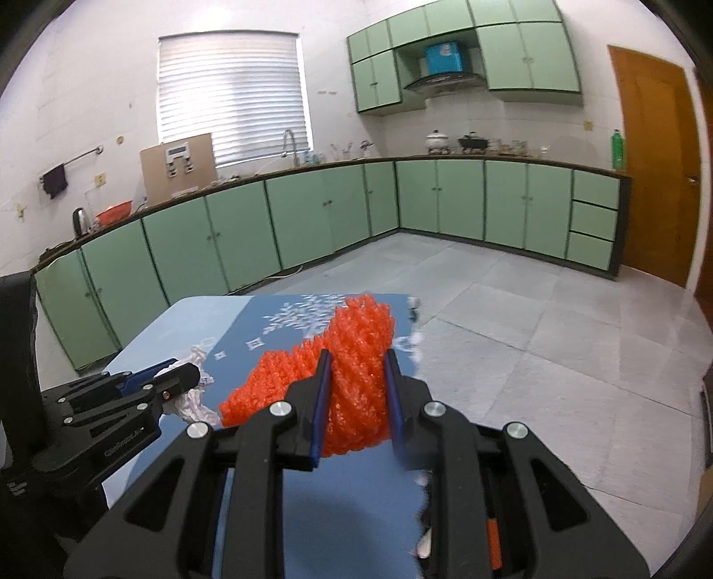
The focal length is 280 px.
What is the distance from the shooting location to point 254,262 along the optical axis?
1796 mm

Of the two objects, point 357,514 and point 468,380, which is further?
point 468,380

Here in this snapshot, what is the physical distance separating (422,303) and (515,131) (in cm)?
189.6

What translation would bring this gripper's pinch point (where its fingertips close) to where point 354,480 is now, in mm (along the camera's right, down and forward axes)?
(-4, 138, 79)

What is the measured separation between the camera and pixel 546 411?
2.301 ft

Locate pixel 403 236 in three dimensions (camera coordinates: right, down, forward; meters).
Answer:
(0.440, -0.534, 2.572)

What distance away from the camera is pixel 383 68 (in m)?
2.061

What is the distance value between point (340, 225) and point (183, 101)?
175.1 centimetres

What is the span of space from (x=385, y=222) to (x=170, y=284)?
1943 millimetres

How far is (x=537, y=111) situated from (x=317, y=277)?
2392 mm

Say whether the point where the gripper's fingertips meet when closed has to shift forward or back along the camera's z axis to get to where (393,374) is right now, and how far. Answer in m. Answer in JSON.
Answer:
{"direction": "back", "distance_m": 0.032}

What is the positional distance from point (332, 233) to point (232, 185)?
0.907m

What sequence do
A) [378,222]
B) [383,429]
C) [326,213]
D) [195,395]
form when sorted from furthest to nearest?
[378,222] → [326,213] → [195,395] → [383,429]

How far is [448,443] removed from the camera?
2.39 inches

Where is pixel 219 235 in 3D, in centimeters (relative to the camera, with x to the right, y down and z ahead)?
(-88.8, -35.9, 157.1)

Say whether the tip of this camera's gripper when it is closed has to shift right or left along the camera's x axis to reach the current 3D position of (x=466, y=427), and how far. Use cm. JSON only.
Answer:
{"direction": "right", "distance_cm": 3.0}

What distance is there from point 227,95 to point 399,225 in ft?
6.844

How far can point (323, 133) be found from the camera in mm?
2388

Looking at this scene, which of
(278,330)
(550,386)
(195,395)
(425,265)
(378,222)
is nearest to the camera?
(195,395)

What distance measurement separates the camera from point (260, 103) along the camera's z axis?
74.16 inches

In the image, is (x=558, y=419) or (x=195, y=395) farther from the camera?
(x=558, y=419)

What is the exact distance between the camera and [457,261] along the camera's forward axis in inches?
74.92

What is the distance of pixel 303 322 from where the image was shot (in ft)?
1.503

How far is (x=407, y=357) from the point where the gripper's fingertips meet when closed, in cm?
23.8

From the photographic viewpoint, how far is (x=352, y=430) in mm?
97

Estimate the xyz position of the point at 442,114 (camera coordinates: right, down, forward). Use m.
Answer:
(0.876, -1.832, 2.288)

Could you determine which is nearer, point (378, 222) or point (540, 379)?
point (540, 379)
